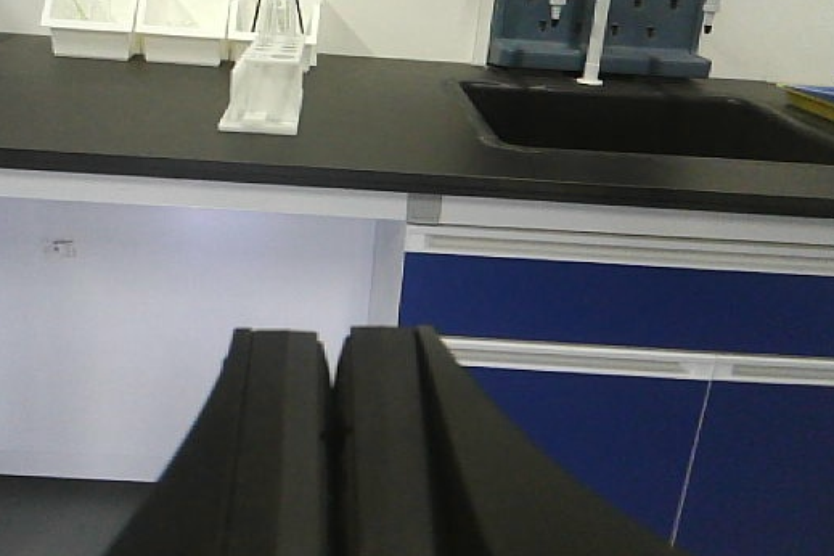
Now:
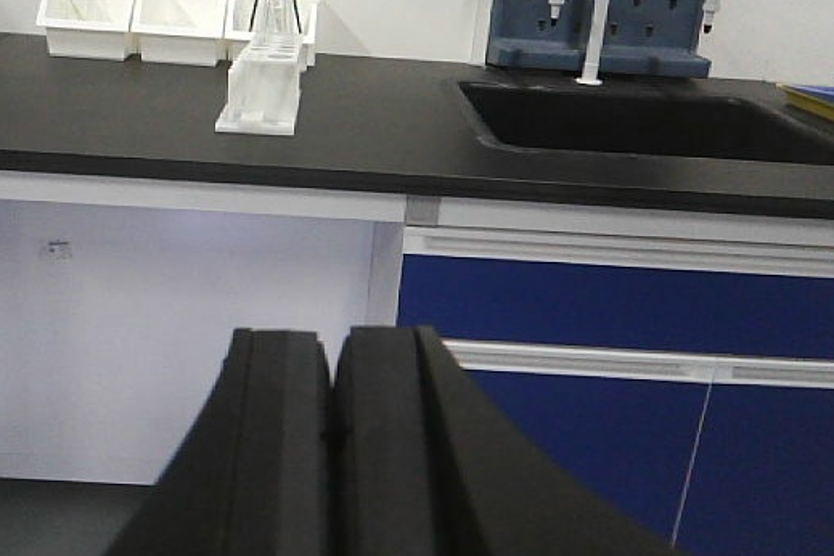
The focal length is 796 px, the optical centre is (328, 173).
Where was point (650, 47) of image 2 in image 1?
[651, 47]
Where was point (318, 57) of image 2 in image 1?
[321, 57]
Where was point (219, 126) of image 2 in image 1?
[222, 125]
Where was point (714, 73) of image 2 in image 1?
[714, 73]
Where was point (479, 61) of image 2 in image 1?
[480, 62]
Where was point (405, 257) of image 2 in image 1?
[407, 256]
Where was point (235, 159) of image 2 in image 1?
[238, 158]
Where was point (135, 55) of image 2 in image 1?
[139, 55]
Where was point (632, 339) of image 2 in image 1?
[632, 337]
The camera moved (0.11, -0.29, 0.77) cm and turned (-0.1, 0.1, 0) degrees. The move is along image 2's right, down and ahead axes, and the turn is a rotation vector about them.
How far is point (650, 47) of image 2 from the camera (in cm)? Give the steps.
Same point in image 1: (651, 47)
Lens distortion: small
Without the rotation = (651, 47) rotated by (0.1, -0.1, 0) degrees = (649, 46)
Parallax in x = 649 - 650 = -1 px, too small to triangulate
Depth by eye: about 153.0 cm
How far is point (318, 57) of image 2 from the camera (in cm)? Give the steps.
Same point in image 1: (321, 57)
Lens distortion: small
Without the rotation = (321, 57) rotated by (0.1, -0.1, 0) degrees = (320, 56)
Parallax in x = 320 - 318 = 2 px, too small to triangulate
Depth by eye: about 154.6 cm
